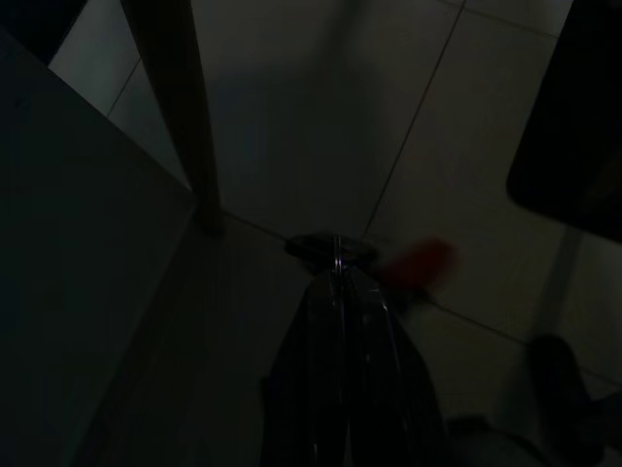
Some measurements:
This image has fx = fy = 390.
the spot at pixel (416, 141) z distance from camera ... 72 centimeters
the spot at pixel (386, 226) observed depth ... 69 centimeters
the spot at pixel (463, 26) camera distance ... 78 centimeters
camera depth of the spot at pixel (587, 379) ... 63 centimeters
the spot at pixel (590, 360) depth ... 63 centimeters
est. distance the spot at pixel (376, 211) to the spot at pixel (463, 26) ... 43 centimeters
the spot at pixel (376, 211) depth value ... 69 centimeters
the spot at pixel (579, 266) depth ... 66 centimeters
